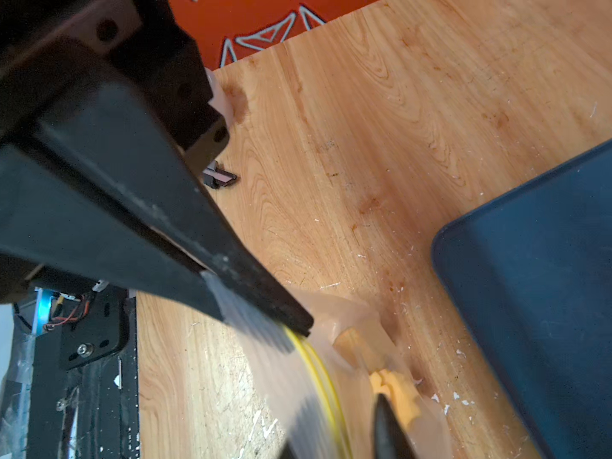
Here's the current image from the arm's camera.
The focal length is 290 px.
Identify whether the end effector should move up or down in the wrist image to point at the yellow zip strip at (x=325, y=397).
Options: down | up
up
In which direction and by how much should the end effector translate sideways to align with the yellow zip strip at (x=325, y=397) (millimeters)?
left 7 millimeters
